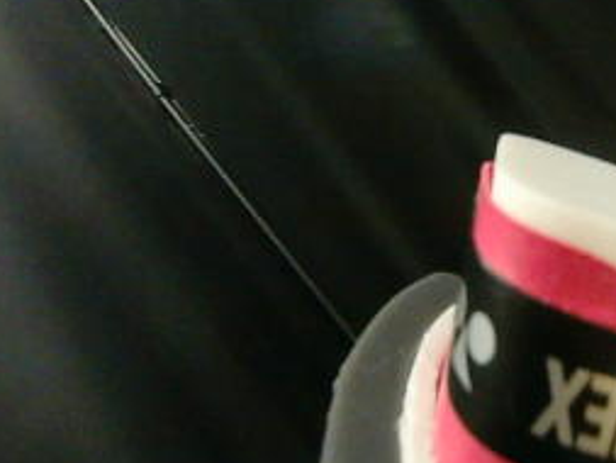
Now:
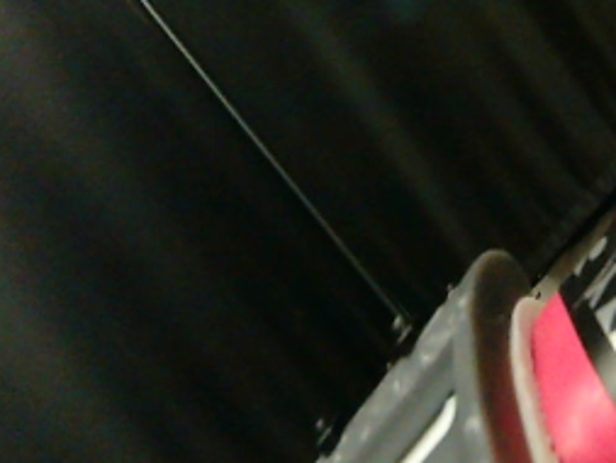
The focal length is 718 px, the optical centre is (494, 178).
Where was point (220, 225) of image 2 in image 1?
[263, 335]
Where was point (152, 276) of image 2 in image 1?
[206, 382]
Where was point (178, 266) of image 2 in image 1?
[228, 373]
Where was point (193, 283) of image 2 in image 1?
[240, 388]
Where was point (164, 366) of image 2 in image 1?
[216, 462]
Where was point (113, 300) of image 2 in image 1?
[173, 404]
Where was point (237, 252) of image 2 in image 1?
[277, 358]
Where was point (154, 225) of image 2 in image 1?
[208, 337]
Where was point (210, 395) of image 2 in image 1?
out of view
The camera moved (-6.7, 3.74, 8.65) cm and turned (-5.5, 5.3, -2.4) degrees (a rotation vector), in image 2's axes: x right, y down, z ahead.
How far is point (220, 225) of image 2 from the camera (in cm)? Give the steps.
Same point in image 1: (263, 335)
Lens distortion: small
Corrected for the turn = (263, 335) rotated by (5.5, -5.3, 2.4) degrees = (186, 257)
Parallax in x = 186 - 220 = -34 px
Pixels from centre = 186 - 494 = -308 px
Depth = (focal length × move right - pixels from centre × move ahead) / parallax = (718 × (-6.7) - (-308) × 8.65) / (-34) = (-4810.6 - (-2664.2)) / (-34) = -2146.4 / (-34) = 63.1 cm
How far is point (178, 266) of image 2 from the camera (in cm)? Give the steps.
Same point in image 1: (228, 373)
Lens distortion: small
Corrected for the turn = (228, 373) rotated by (5.5, -5.3, 2.4) degrees = (149, 294)
Parallax in x = 149 - 178 = -29 px
Pixels from centre = 149 - 494 = -345 px
Depth = (focal length × move right - pixels from centre × move ahead) / parallax = (718 × (-6.7) - (-345) × 8.65) / (-29) = (-4810.6 - (-2984.25)) / (-29) = -1826.35 / (-29) = 63.0 cm
